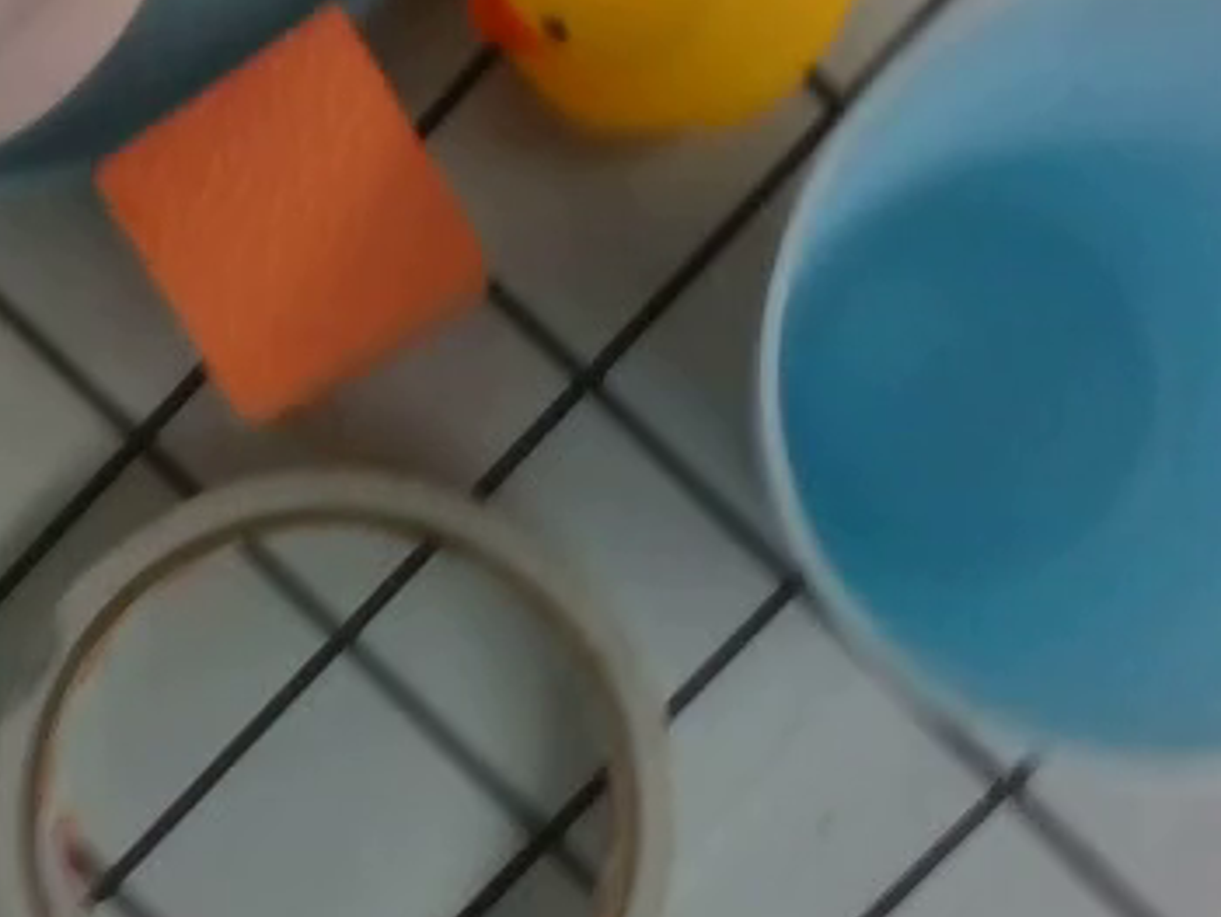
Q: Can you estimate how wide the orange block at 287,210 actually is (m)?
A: 0.04m
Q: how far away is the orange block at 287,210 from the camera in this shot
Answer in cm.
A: 27cm
